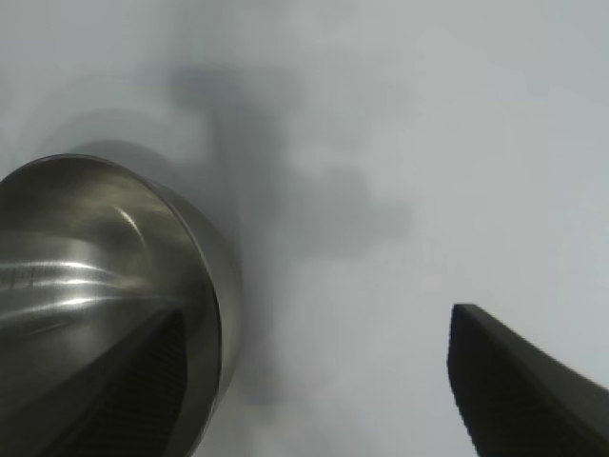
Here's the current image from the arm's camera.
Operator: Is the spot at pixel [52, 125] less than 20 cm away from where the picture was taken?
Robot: No.
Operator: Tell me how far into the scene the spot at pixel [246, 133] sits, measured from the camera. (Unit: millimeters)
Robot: 334 mm.
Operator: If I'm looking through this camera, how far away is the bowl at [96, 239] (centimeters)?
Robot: 34.3 cm.
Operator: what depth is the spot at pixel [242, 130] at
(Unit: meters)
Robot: 0.335 m.
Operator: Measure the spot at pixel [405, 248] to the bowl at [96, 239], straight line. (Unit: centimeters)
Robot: 21.2 cm.
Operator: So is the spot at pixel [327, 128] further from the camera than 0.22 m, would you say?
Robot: Yes.
